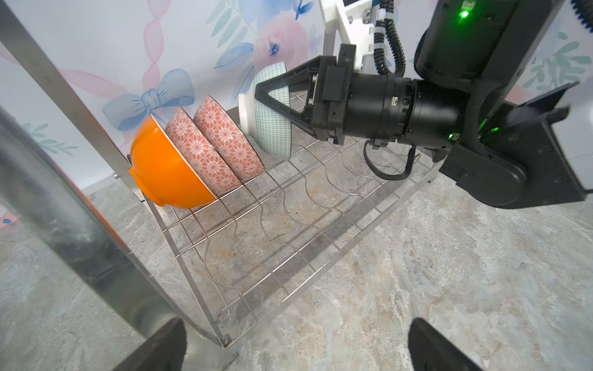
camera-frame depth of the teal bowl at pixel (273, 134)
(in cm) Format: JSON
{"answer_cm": 27.3}

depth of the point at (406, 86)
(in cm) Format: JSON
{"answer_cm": 20.9}

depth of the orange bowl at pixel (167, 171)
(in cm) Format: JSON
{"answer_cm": 24.7}

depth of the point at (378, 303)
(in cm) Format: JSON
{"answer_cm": 27.3}

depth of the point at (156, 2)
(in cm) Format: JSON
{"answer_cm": 34.3}

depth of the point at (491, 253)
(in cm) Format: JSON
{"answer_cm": 31.0}

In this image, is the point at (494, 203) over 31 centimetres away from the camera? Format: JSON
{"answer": false}

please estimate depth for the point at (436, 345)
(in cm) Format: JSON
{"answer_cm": 7.3}

